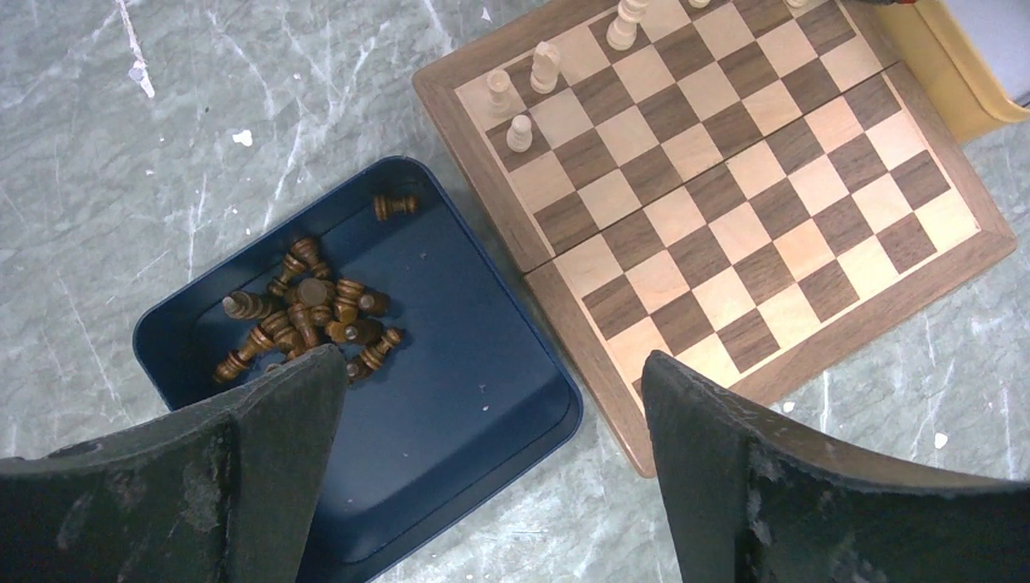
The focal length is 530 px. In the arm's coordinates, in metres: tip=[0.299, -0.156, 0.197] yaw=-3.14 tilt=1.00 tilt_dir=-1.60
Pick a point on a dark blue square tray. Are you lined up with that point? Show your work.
Dark blue square tray: pixel (486, 401)
Going straight down, the gripper lands at: (488, 355)
Error right in the image ≈ -0.001 m
Error up in the image ≈ -0.029 m
Image right, in the arm's axes = (cos(yaw), sin(yaw)) = (cos(-3.14), sin(-3.14)) = (-1.000, -0.002)
Image up, in the arm's axes = (-sin(yaw), cos(yaw)) = (0.002, -1.000)
Move = error right × image right + error up × image up = -0.001 × (-1.000, -0.002) + (-0.029) × (0.002, -1.000) = (0.001, 0.029) m
Goal = tip + move = (0.299, -0.156) + (0.001, 0.029) = (0.300, -0.127) m
Length of the move = √(0.001² + 0.029²) = 0.029 m
Lined up (within 0.02 m)? 0.029 ≥ 0.02, so no
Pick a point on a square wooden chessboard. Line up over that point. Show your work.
Square wooden chessboard: pixel (777, 243)
Going straight down, the gripper lands at: (488, 355)
Error right in the image ≈ 0.179 m
Error up in the image ≈ 0.072 m
Image right, in the arm's axes = (cos(yaw), sin(yaw)) = (cos(-3.14), sin(-3.14)) = (-1.000, -0.002)
Image up, in the arm's axes = (-sin(yaw), cos(yaw)) = (0.002, -1.000)
Move = error right × image right + error up × image up = 0.179 × (-1.000, -0.002) + 0.072 × (0.002, -1.000) = (-0.179, -0.072) m
Goal = tip + move = (0.299, -0.156) + (-0.179, -0.072) = (0.120, -0.228) m
Length of the move = √((-0.179)² + (-0.072)²) = 0.193 m
Lined up before moving (within 0.02 m)? 0.193 ≥ 0.02, so no
